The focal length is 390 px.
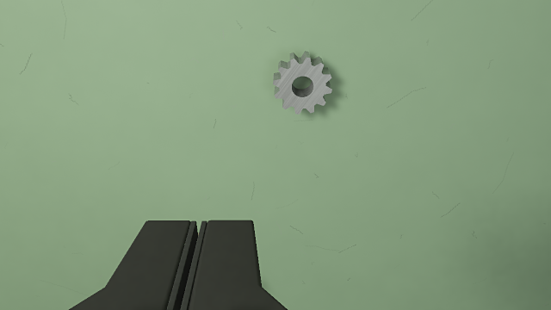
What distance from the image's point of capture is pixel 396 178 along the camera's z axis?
0.343 m

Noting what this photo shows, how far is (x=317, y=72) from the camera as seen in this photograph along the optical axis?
0.280 m

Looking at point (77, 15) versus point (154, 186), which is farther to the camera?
point (154, 186)

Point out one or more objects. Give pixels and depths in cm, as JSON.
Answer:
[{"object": "gear", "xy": [305, 94], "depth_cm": 29.4}]

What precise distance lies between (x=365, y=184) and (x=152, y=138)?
0.187 metres

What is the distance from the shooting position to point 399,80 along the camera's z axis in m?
0.301

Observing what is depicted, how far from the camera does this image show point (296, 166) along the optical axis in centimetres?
33.8

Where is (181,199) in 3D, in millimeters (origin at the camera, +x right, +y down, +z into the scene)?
(-86, 40, 356)

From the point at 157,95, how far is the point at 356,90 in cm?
15.6

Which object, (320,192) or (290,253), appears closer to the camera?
(320,192)

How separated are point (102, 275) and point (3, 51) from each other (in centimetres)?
23.0

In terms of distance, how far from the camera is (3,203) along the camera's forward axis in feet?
1.182

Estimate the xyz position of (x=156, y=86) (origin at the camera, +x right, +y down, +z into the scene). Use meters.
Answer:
(-0.093, -0.053, 0.305)

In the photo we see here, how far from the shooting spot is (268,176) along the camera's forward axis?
1.126ft

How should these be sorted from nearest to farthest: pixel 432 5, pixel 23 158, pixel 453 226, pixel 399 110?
pixel 432 5 < pixel 399 110 < pixel 23 158 < pixel 453 226

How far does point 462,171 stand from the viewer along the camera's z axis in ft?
1.113

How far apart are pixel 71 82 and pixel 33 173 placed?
10.0 cm

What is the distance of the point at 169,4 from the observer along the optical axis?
276mm
